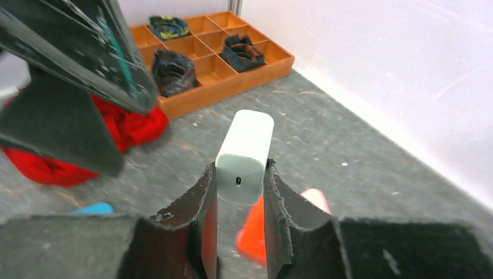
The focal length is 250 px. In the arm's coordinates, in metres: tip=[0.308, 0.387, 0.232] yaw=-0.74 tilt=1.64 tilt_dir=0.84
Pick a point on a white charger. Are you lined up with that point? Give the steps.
White charger: pixel (243, 151)
Spot straight below the gripper: (242, 168)
Offset right in the picture ~ -0.004 m
Offset up in the picture ~ -0.003 m
Picture right, in the arm's axes = (cos(yaw), sin(yaw)) = (cos(-0.74), sin(-0.74)) = (0.738, -0.674)
Picture up, in the arm's axes = (-sin(yaw), cos(yaw)) = (0.674, 0.738)
Move = offset right * picture right + offset up * picture up = -0.004 * (0.738, -0.674) + (-0.003) * (0.674, 0.738) = (-0.005, 0.000) m
Goal = tip + move = (0.308, 0.387) + (-0.005, 0.000) = (0.303, 0.387) m
Distance to move = sqrt((-0.005)**2 + 0.000**2) = 0.005 m
Lined up (within 0.02 m)? 0.005 < 0.02, so yes
